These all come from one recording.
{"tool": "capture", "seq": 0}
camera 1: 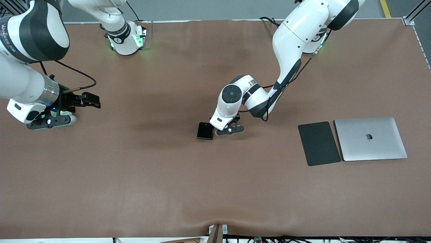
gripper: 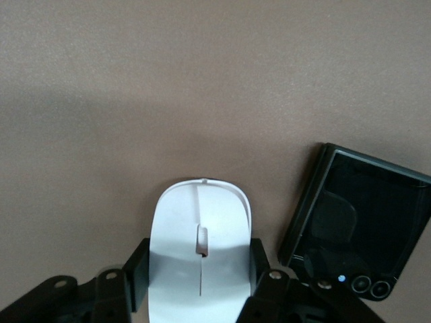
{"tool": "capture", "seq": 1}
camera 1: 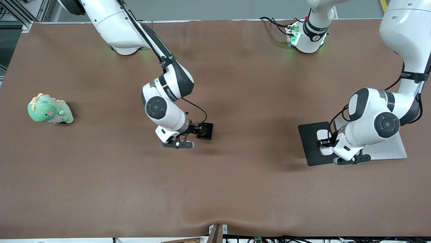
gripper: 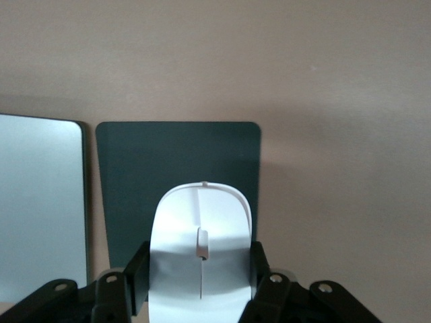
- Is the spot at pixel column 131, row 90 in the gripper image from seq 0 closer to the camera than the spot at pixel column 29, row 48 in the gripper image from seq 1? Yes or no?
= yes
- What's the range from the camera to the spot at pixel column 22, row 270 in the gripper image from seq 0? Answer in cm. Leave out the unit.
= 15.6
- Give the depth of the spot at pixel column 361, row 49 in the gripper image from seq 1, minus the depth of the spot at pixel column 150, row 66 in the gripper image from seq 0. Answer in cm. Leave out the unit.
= 10.0
